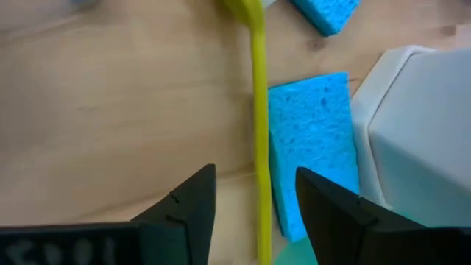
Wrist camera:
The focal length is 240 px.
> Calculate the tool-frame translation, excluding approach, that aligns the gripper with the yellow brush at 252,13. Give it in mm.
Go 2 millimeters to the left and 72 millimeters up.
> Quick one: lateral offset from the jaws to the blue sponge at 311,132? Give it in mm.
Maybe 36 millimeters to the right.
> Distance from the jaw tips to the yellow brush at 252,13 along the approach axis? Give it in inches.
1.6 inches in the pointing direction.
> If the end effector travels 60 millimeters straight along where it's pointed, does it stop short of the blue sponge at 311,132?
Nope.
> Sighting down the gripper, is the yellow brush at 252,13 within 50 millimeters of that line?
Nope.
